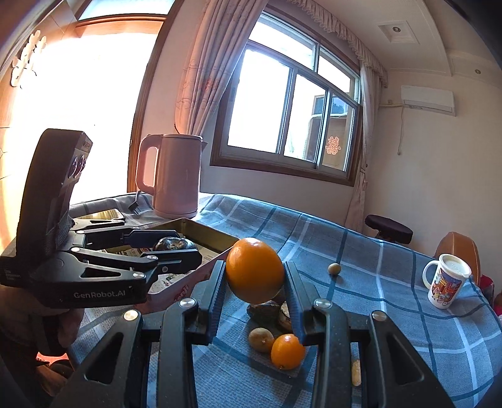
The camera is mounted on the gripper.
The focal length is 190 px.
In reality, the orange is 3.8 cm wide.
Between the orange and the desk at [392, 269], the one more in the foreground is the orange.
